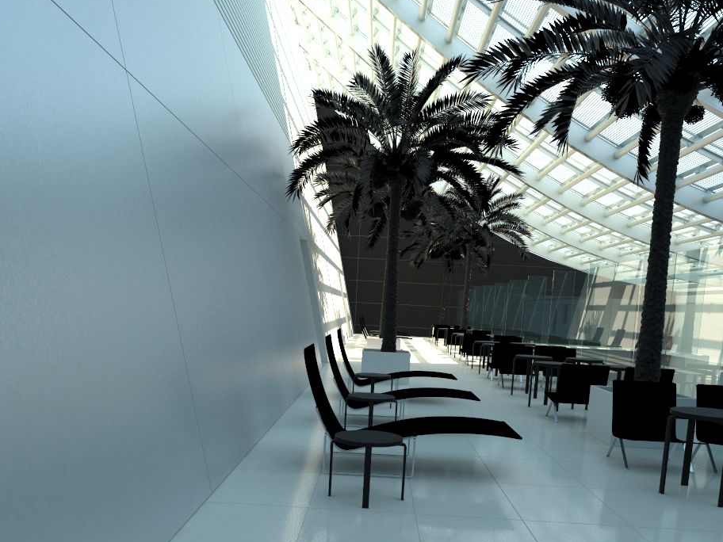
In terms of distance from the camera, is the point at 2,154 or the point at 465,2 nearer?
the point at 2,154

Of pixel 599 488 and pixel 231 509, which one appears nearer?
pixel 231 509

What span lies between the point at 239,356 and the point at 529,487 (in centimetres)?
332

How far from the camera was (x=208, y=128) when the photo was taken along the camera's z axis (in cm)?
822

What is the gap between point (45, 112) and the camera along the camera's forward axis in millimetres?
3846

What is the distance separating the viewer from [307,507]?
508cm

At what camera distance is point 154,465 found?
4226 millimetres

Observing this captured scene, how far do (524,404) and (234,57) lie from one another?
7354 mm

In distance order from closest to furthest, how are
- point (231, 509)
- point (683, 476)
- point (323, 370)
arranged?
point (231, 509), point (683, 476), point (323, 370)

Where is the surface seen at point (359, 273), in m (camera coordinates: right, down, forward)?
(-0.12, 0.19, 39.47)

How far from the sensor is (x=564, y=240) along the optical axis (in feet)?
107

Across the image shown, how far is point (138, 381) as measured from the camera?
4.28 meters

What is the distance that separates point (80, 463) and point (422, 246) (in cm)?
3272

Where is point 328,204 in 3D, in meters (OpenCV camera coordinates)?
(-1.63, -3.21, 35.32)

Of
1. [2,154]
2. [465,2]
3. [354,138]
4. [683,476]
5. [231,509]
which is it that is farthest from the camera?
[465,2]

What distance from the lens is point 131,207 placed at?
4905 mm

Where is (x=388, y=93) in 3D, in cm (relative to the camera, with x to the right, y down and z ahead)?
(50, -333, 1410)

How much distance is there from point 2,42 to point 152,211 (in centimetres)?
195

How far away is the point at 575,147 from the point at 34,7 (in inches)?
731

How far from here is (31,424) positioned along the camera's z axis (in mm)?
2904

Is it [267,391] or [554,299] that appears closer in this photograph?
[267,391]

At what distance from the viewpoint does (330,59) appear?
33380 mm

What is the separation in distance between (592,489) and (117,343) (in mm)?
4385
